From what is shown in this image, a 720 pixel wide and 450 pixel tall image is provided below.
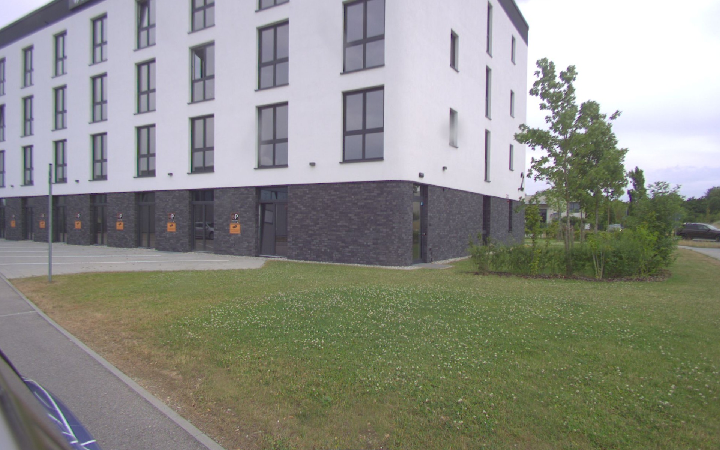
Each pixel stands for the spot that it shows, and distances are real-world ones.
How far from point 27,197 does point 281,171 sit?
20989 mm

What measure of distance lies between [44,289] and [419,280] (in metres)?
8.91

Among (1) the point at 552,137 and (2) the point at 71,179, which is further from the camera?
(2) the point at 71,179

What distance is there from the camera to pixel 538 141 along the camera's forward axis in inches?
445

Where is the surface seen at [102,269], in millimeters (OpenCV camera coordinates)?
(-8111, 1440, 12055)

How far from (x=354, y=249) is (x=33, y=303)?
28.8 feet

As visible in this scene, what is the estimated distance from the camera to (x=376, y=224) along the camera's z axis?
12975 millimetres

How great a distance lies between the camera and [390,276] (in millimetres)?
10375

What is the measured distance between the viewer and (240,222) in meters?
15.9

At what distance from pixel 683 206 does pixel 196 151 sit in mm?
18247

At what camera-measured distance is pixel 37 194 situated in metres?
24.0

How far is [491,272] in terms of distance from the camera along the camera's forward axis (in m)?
10.6

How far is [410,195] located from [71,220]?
2092 cm

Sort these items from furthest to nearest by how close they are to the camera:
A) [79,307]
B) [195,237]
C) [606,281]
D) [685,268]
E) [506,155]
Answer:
[506,155] > [195,237] > [685,268] > [606,281] > [79,307]

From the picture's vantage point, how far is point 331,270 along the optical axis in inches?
463

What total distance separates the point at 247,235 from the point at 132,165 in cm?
854

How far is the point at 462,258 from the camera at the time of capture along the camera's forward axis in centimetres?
1644

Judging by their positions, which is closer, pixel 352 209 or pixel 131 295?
pixel 131 295

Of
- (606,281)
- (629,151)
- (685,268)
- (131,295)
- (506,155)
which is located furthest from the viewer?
(506,155)

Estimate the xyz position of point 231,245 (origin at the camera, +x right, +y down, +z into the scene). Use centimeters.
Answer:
(-533, 91, 1619)

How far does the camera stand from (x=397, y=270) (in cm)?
1188

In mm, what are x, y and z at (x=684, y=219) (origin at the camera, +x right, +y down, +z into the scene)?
(9709, -110, 10996)

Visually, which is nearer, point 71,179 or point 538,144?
point 538,144
